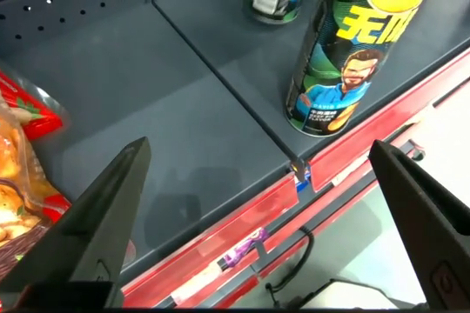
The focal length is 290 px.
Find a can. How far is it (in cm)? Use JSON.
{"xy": [356, 29], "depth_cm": 17.7}
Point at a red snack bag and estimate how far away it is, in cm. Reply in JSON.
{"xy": [13, 203], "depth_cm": 18.2}
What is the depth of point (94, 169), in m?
0.261
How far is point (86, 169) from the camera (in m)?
0.260
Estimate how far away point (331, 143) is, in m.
0.288
